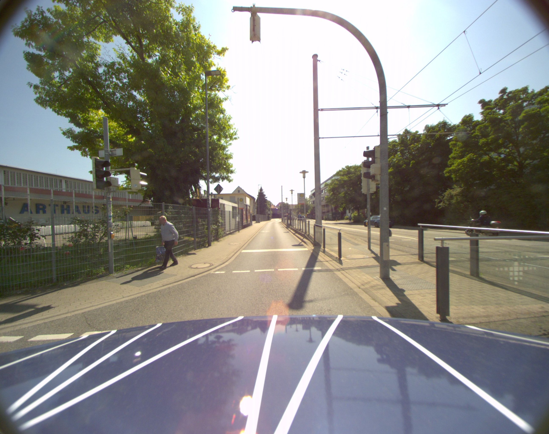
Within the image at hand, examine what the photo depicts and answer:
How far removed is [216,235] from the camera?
41.4 ft

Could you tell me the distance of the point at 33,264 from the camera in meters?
6.19

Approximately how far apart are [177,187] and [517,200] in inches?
882

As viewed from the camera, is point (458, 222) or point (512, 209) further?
point (458, 222)

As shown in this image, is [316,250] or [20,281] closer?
[20,281]

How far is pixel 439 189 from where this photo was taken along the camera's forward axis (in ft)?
77.6

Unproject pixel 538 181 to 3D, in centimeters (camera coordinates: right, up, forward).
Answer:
(1598, 230, 1172)

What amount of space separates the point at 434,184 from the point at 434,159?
317cm

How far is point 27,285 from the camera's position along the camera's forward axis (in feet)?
15.6

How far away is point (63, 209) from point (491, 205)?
50174 mm

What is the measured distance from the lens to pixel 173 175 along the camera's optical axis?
39.5 feet

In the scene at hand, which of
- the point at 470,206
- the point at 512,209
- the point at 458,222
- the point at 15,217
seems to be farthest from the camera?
the point at 15,217

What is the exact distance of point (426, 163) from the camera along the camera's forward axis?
81.8 feet

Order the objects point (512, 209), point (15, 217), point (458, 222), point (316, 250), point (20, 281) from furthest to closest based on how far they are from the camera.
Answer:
1. point (15, 217)
2. point (458, 222)
3. point (512, 209)
4. point (316, 250)
5. point (20, 281)

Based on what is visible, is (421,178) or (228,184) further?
(421,178)

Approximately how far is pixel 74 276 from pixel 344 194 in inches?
1621

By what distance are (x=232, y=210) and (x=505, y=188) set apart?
70.7ft

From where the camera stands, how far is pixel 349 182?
36958 mm

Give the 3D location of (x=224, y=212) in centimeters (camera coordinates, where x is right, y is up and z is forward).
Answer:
(-390, 55, 1482)

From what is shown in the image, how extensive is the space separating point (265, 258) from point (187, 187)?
845cm

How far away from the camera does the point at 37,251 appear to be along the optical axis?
4553 mm

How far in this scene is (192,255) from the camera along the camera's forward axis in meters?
8.48

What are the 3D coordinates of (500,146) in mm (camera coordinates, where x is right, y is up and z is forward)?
(18393, 5888, 15744)
